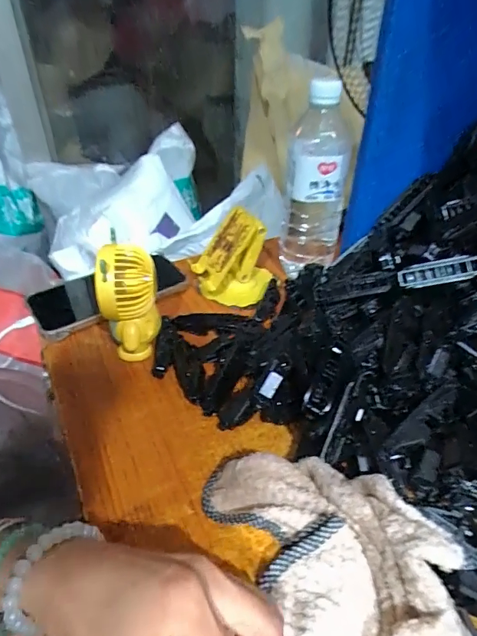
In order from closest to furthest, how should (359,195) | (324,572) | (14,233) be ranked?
1. (324,572)
2. (359,195)
3. (14,233)

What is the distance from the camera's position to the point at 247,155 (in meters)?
1.249

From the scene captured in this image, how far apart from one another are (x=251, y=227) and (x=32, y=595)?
14.08 inches

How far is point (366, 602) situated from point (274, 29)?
1121 millimetres

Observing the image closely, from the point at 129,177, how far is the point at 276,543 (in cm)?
84.1

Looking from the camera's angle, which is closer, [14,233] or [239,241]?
[239,241]

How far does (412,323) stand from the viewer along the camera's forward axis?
14.04 inches

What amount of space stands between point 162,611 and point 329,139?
0.451 metres

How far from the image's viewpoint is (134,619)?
19.2 centimetres

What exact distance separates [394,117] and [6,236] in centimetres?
92.9

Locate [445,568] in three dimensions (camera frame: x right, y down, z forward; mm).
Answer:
(110, 133, 229)

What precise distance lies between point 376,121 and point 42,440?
0.618m

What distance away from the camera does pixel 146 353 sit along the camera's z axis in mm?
416

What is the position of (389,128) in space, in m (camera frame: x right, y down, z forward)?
(0.149, -0.187, 0.424)

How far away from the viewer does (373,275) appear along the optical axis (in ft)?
1.309

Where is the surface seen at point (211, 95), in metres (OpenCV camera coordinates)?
(-0.113, -0.929, 1.797)

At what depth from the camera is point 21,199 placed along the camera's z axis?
3.413 ft

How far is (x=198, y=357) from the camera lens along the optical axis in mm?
403

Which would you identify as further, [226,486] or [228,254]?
[228,254]

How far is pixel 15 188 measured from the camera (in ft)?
3.385

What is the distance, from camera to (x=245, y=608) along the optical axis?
0.692 ft

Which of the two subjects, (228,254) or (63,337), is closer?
(63,337)

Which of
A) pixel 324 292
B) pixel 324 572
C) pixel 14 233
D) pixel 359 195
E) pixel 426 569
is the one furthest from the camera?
pixel 14 233
